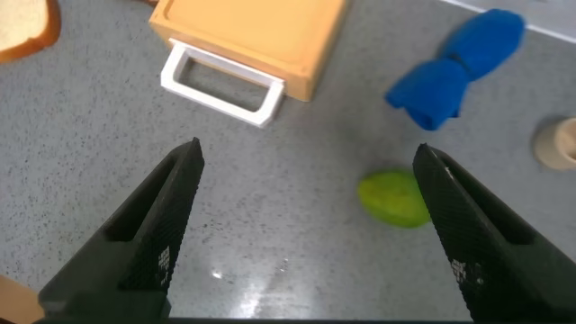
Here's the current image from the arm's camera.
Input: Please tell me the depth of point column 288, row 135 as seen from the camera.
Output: approx. 37.7 cm
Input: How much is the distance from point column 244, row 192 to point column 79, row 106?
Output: approx. 26.0 cm
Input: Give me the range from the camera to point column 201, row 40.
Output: approx. 31.9 cm
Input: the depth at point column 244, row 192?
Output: approx. 36.8 cm
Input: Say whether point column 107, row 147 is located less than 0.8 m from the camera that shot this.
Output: yes
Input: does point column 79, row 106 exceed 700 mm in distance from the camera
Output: no
